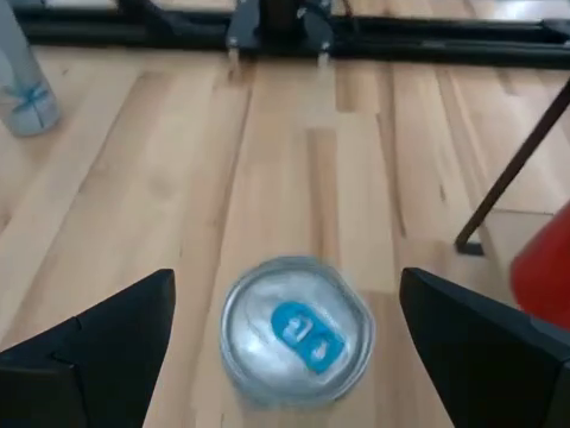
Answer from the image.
[request] What's the camera's distance to the spot at pixel (232, 335)? Reply in plain English.
[reply] That's 12.8 cm.
[request] which one closer to camera, the spot at pixel (451, 237) or the spot at pixel (403, 333)? Reply in plain English.
[reply] That would be the spot at pixel (403, 333).
[request] How far does the spot at pixel (173, 139) sit from the spot at pixel (462, 299)? Reply in plain English.
[reply] They're about 34.0 cm apart.
[request] Report the depth value at the spot at pixel (462, 299). Reply in plain English.
[reply] Close to 8.6 cm.
[request] Is the spot at pixel (173, 139) farther from the camera than the spot at pixel (409, 69), or is it the other way around? Reply in plain English.
[reply] The farther one is the spot at pixel (409, 69).
[request] Report the depth value at the spot at pixel (380, 270). Reply in plain English.
[reply] About 29.8 cm.
